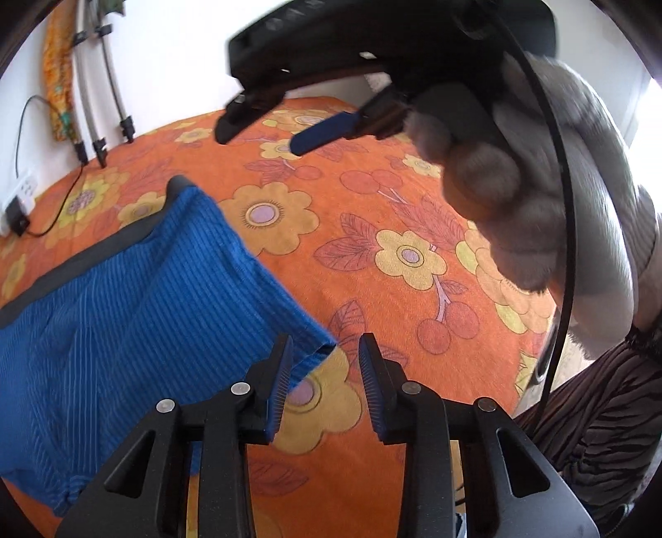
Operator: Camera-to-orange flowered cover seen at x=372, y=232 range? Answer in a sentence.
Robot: The image puts the orange flowered cover seen at x=372, y=232 at a depth of 232mm.
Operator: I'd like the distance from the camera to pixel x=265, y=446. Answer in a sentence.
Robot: The z-distance from the camera to pixel x=265, y=446 is 118mm.
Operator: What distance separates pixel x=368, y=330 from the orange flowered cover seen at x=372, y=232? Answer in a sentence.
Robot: Taking depth into account, pixel x=368, y=330 and the orange flowered cover seen at x=372, y=232 are 100mm apart.
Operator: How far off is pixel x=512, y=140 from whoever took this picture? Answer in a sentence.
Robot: The distance from the camera to pixel x=512, y=140 is 64mm.
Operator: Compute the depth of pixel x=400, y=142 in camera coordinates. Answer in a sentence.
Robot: Pixel x=400, y=142 lies at roughly 392mm from the camera.
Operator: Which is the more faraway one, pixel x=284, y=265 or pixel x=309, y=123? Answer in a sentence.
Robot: Of pixel x=284, y=265 and pixel x=309, y=123, the one with the larger depth is pixel x=309, y=123.
